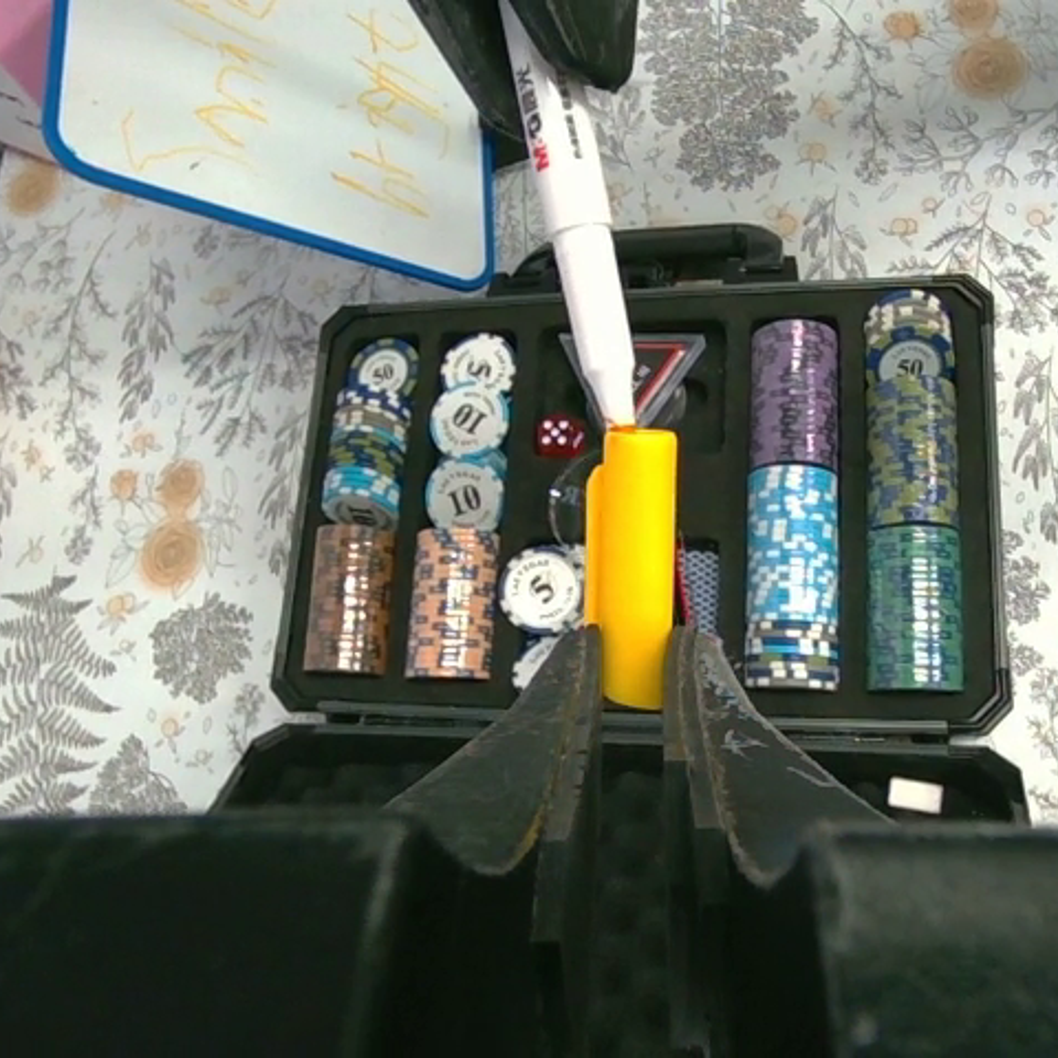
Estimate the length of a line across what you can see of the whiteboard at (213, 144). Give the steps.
Actual span ~ 21.8 cm
Endpoints: (49, 144), (483, 144)
Apparent span = 483 - 49 = 434 px
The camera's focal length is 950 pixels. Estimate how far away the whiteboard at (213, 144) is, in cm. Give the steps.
Depth = focal length * actual span / apparent span = 950 * 21.8 / 434 = 47.7 cm
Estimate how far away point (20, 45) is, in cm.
54.2
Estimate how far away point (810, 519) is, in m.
0.405
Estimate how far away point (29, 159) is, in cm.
63.1
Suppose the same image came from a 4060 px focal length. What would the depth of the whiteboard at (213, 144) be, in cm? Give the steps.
Depth = focal length * actual span / apparent span = 4060 * 21.8 / 434 = 203.9 cm
